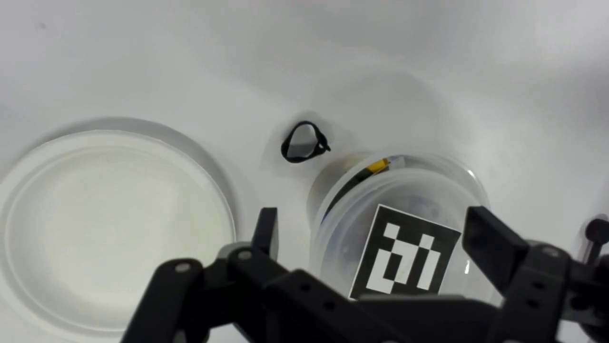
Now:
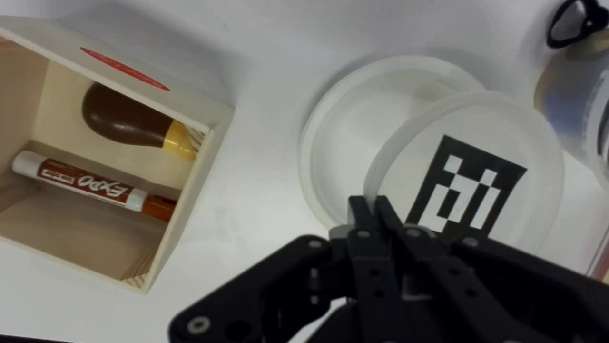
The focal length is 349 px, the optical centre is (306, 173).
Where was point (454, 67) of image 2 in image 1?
[184, 164]
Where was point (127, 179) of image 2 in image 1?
out of view
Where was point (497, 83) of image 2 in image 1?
[239, 186]
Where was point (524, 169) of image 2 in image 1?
moved
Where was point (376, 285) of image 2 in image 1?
on the gripper
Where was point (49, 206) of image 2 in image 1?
out of view
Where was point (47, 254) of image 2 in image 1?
out of view
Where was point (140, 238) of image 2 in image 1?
out of view
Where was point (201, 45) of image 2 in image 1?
out of view
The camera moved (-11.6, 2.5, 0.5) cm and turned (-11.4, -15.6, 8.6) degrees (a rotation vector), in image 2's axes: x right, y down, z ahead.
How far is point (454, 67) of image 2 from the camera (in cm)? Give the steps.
In image 1: (184, 164)
Lens distortion: small
Without the rotation = (184, 164) rotated by (11.4, 15.6, -8.6) degrees = (277, 106)
Disparity in x = 277 - 454 = -177 px
Pixels from centre = 277 - 306 = -29 px
Depth = (focal length * move right - pixels from centre * move ahead) / disparity = (349 * (-11.6) - (-29) * 0.5) / (-177) = (-4048.4 - (-14.5)) / (-177) = -4033.9 / (-177) = 22.8 cm
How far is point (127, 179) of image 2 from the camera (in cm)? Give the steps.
In image 1: out of view, so can't triangulate
Depth: about 26.9 cm
